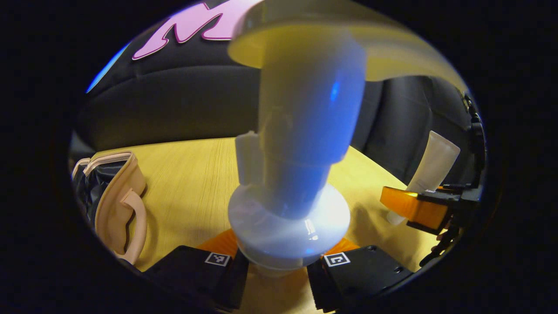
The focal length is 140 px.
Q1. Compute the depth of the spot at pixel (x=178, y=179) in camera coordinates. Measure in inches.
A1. 8.3

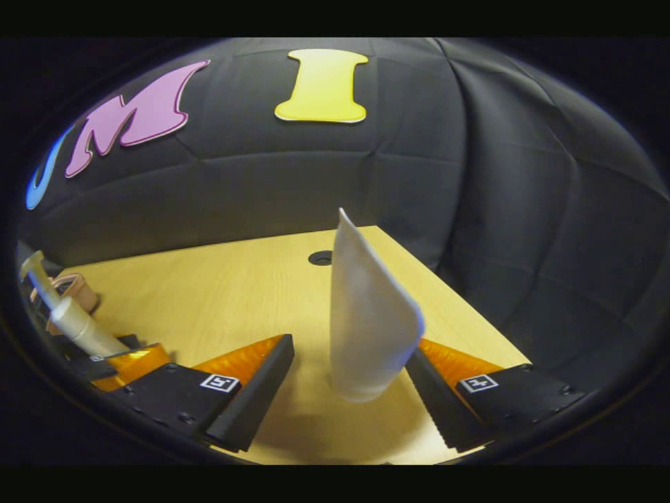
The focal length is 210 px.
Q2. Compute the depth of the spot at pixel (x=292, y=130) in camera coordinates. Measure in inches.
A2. 11.5

